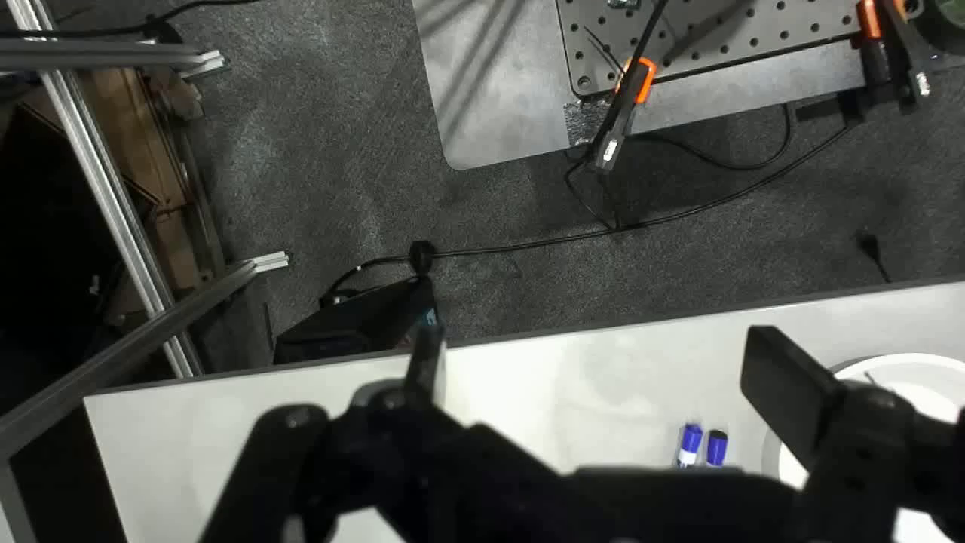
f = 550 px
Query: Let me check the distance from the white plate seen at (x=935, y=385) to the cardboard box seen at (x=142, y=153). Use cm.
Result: Around 168.6 cm, point to point.
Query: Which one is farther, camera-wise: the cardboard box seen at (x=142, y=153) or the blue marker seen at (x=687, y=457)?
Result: The cardboard box.
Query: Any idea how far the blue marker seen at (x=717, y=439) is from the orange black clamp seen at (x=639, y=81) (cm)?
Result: Straight line: 37.2 cm.
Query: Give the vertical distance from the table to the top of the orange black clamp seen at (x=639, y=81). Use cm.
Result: Its top is 4.4 cm up.
